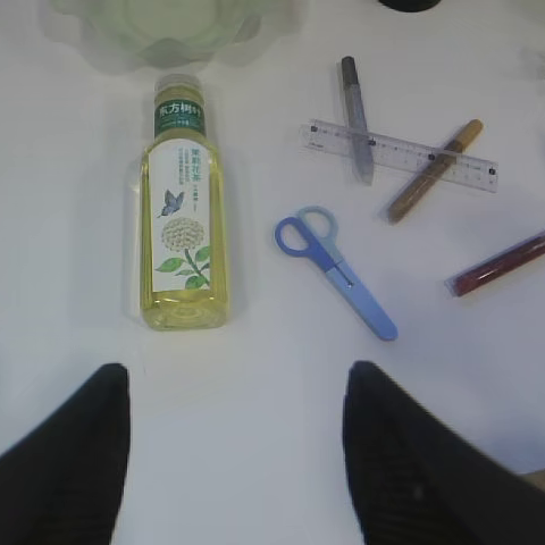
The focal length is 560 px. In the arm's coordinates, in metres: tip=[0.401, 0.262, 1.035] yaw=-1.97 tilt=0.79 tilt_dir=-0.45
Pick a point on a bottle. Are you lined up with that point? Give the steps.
Bottle: at (185, 216)
Where the gripper would land if lowered straight down: (207, 469)
Offset right in the image ≈ -0.020 m
Offset up in the image ≈ 0.158 m
Image right, in the arm's axes = (cos(yaw), sin(yaw)) = (cos(-1.97), sin(-1.97)) = (-0.389, -0.921)
Image up, in the arm's axes = (-sin(yaw), cos(yaw)) = (0.921, -0.389)
Move = offset right × image right + offset up × image up = -0.020 × (-0.389, -0.921) + 0.158 × (0.921, -0.389) = (0.153, -0.043) m
Target = tip + move = (0.401, 0.262) + (0.153, -0.043) = (0.554, 0.219) m
Length of the move = √(0.153² + (-0.043)²) = 0.159 m
Lined up (within 0.02 m)? 0.159 ≥ 0.02, so no
